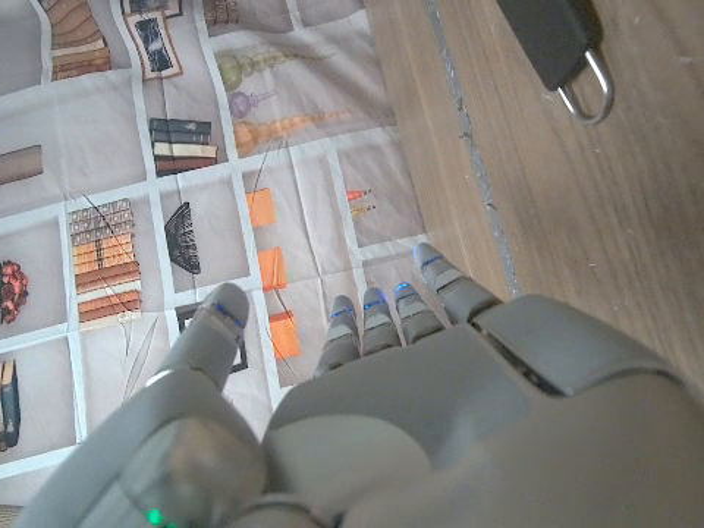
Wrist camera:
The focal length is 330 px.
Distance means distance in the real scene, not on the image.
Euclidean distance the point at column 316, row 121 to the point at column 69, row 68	458 mm
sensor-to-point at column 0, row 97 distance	616 mm
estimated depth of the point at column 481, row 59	223 mm
